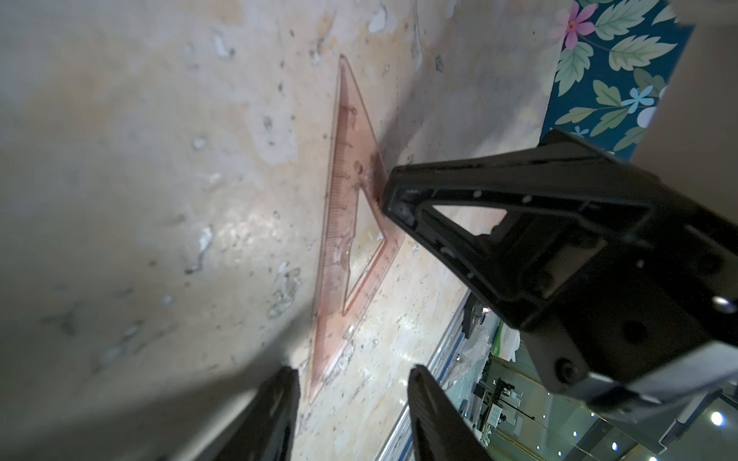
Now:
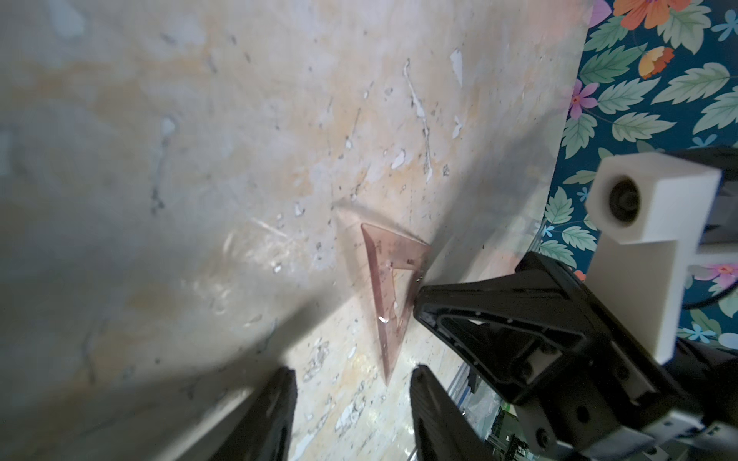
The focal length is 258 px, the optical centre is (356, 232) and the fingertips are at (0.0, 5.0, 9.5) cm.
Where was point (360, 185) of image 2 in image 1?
[324, 41]
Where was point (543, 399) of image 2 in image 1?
[567, 318]
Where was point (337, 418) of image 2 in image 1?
[323, 365]
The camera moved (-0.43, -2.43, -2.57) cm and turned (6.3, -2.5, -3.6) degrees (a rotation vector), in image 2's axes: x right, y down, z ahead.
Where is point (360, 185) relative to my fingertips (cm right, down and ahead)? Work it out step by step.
Same point in image 1: (324, 41)
Lens distortion: small
Without the rotation = (324, 41) rotated by (-6.3, 2.5, 3.6) degrees = (348, 81)
Disparity in y = 81 - 185 = -104 px
Pixels from centre = 81 - 232 = -151 px
Depth = (focal length × move down - pixels from centre × move ahead) / disparity = (258 × (-2.43) - (-151) × (-2.57)) / (-104) = (-626.94 - 388.07) / (-104) = -1015.01 / (-104) = 9.8 cm
Right of the camera = (x - centre x) × depth / focal length = (360 - 356) × 9.8 / 258 = 0.2 cm
Down from the camera = (y - centre y) × depth / focal length = (185 - 232) × 9.8 / 258 = -1.8 cm
Offset = (right, down, depth) - fingertips = (0.2, -1.8, 9.8) - (0.0, 5.0, 9.5) = (0.2, -6.8, 0.3) cm
Between the fingers? no
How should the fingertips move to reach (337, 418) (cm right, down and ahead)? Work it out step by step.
Same point in image 1: (323, 365)
Lens distortion: small, but non-square pixels can throw off triangulation
Estimated depth ≈ 13.0 cm
Right of the camera ≈ -0.9 cm
Down from the camera ≈ 8.8 cm
Offset = (right, down, depth) - fingertips = (-0.9, 8.8, 13.0) - (0.0, 5.0, 9.5) = (-0.9, 3.8, 3.5) cm
Between the fingers? no
